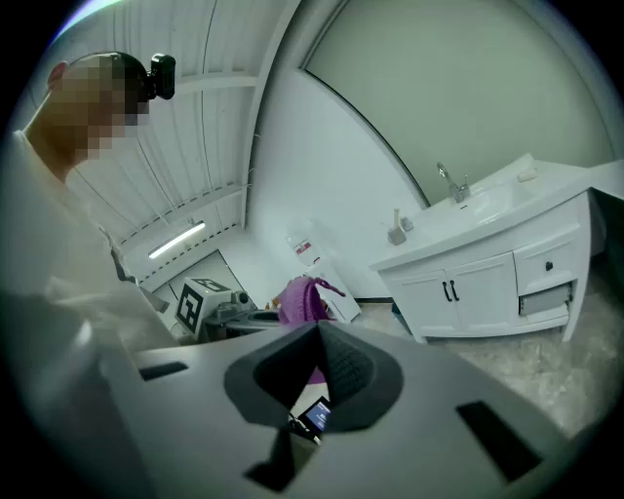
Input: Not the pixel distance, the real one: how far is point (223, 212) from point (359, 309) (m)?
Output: 3.56
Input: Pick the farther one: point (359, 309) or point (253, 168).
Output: point (253, 168)
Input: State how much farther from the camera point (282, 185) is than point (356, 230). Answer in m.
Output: 0.49
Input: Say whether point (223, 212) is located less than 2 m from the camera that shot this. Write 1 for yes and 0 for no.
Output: 0
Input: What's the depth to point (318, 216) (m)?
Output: 1.70
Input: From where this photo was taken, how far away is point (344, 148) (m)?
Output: 1.03
